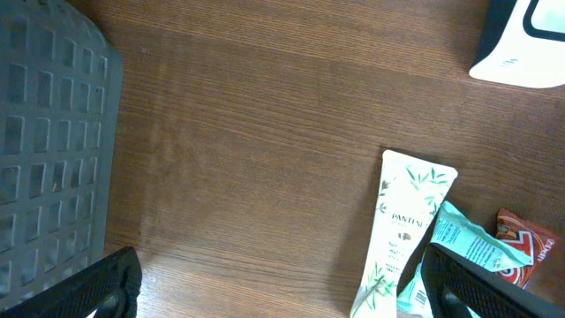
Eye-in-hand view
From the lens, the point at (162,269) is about 35.2 centimeters away.
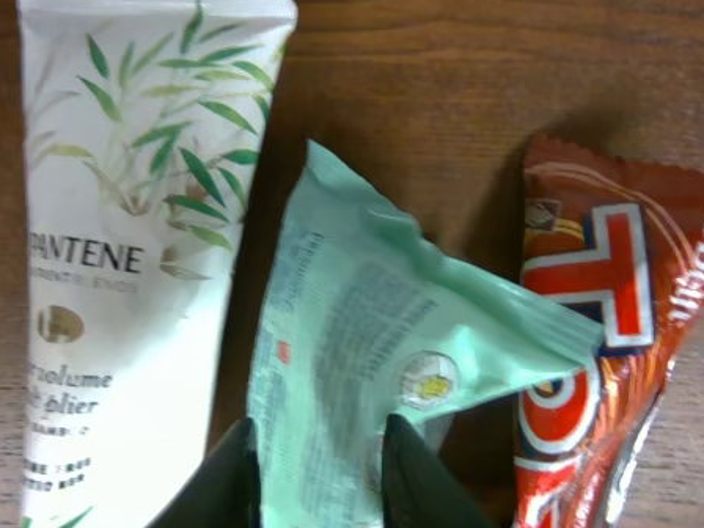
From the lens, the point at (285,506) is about 11.1 centimeters away.
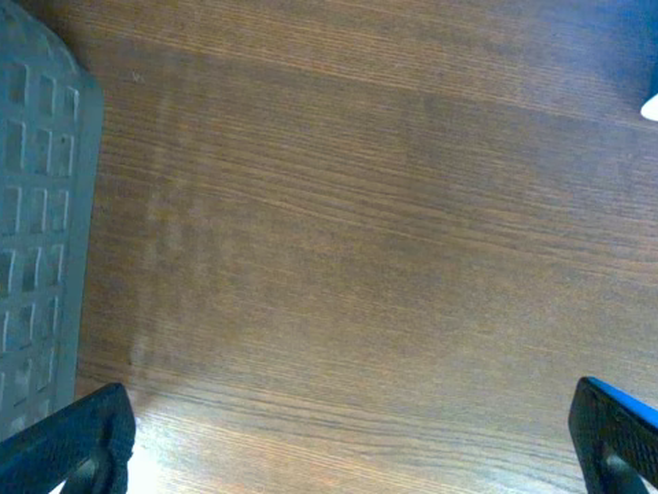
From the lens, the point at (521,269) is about 31.5 centimeters away.
